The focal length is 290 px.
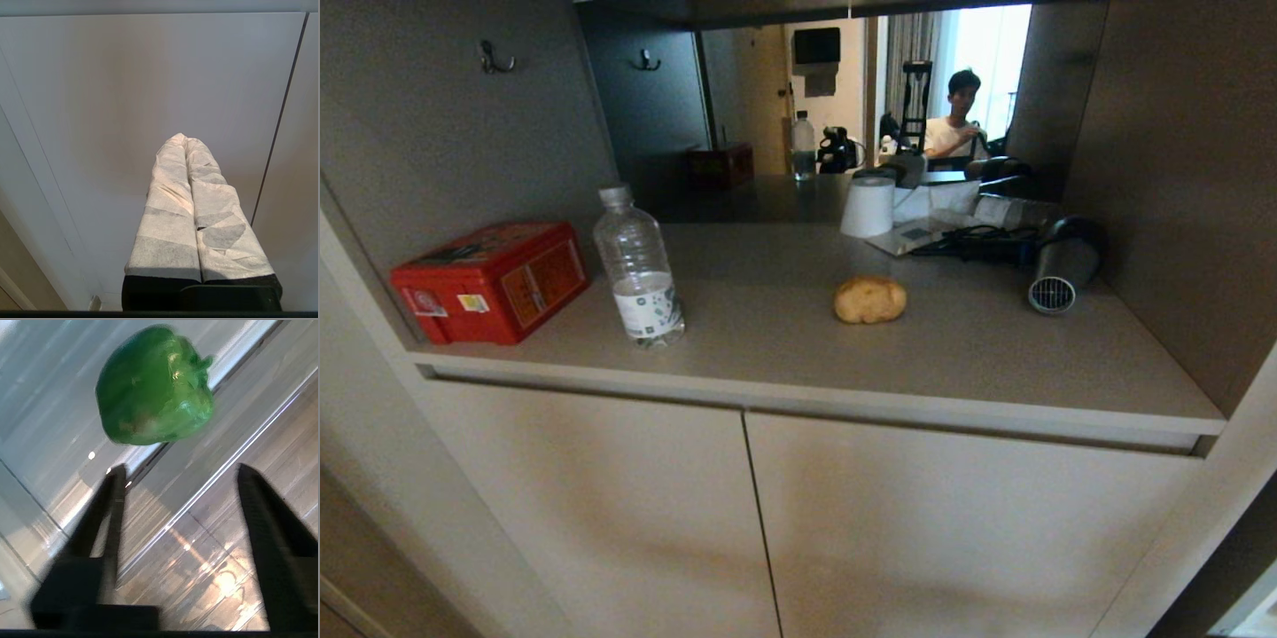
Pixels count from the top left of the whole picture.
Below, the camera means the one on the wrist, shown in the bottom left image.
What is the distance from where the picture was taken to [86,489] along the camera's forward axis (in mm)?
269

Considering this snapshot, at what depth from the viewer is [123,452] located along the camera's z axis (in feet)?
0.866

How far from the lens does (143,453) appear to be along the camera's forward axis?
25.7 cm

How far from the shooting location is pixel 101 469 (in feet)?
0.885

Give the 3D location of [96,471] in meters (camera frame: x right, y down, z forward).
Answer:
(-0.058, -0.007, 0.270)

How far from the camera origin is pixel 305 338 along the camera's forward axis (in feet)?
0.788

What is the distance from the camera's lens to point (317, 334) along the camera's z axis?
0.238 metres

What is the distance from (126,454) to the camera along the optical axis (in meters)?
0.263

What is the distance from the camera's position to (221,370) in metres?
0.252

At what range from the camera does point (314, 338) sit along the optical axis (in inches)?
9.38
